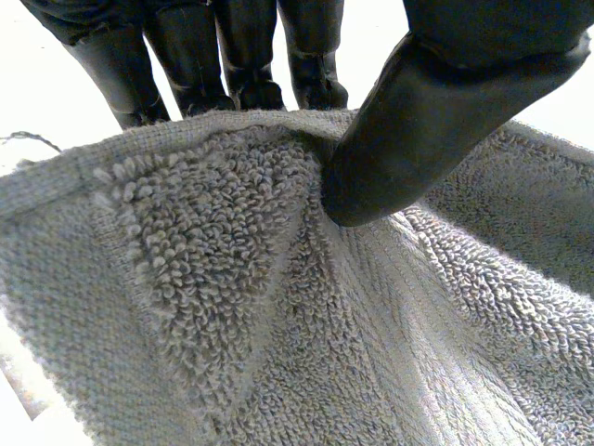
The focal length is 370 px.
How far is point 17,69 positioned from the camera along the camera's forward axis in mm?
509

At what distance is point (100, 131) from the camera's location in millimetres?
550

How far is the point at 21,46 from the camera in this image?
1.669 ft

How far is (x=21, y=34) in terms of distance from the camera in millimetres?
507

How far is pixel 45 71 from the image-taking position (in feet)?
1.705

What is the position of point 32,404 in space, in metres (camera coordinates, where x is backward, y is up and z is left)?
(-0.520, -0.257, 0.381)

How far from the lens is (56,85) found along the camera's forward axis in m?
0.525

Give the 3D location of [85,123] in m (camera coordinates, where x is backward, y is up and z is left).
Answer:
(-0.542, 0.154, 0.318)

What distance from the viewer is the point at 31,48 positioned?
1.682 ft

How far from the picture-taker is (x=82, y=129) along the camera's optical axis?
54.1 centimetres

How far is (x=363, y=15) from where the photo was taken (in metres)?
0.685

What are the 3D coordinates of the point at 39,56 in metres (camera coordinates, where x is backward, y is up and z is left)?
(-0.516, 0.243, 0.369)
